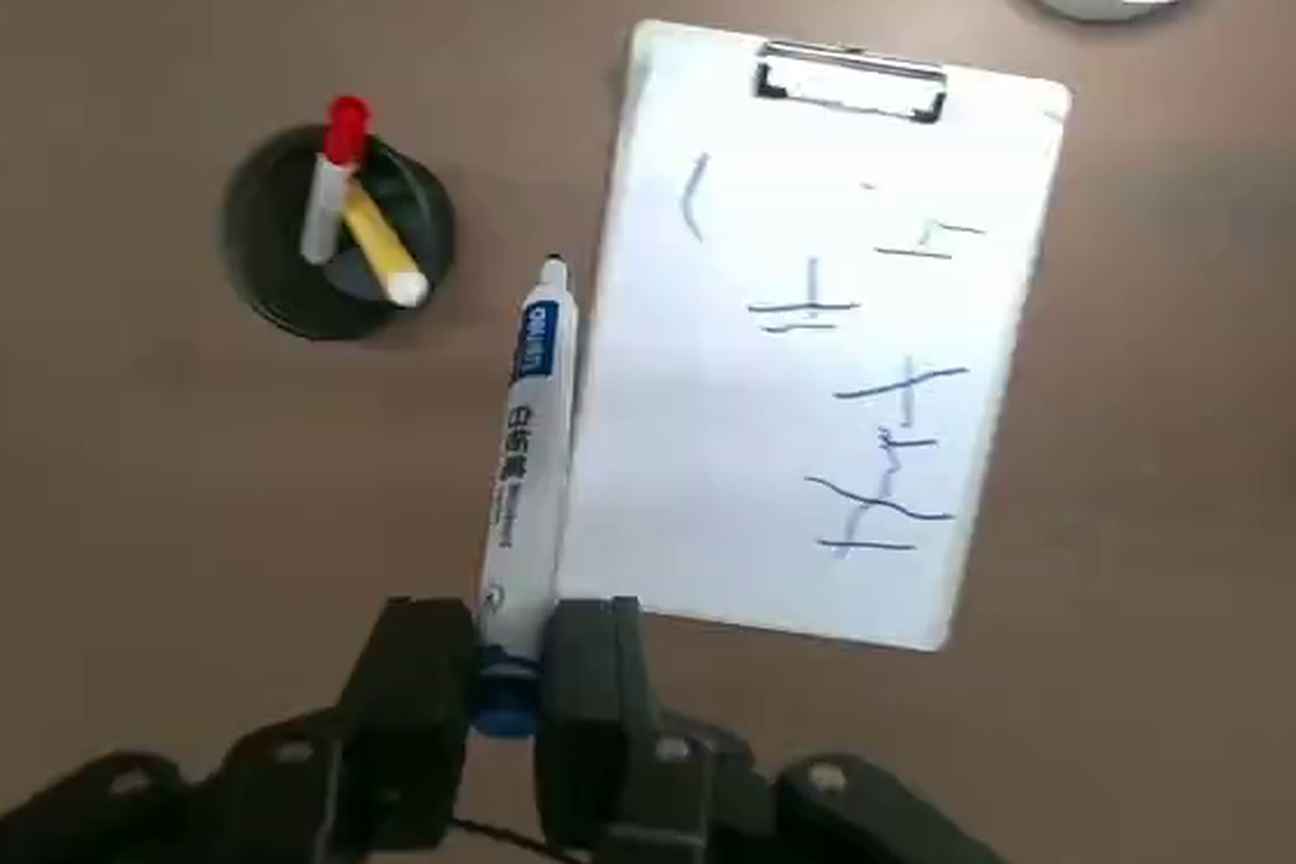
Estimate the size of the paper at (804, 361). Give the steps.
Physical size ≈ 27.6 cm
Endpoints: (762, 625), (844, 114)
Apparent size = sqrt((844 - 762)^2 + (625 - 114)^2) = 518 px
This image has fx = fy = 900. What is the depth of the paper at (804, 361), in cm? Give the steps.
Depth = focal length * physical size / apparent size = 900 * 27.6 / 518 = 48.0 cm
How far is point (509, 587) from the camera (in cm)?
14.6
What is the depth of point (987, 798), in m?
0.509
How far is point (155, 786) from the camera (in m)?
0.093
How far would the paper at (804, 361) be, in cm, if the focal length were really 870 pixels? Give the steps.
Depth = focal length * physical size / apparent size = 870 * 27.6 / 518 = 46.4 cm
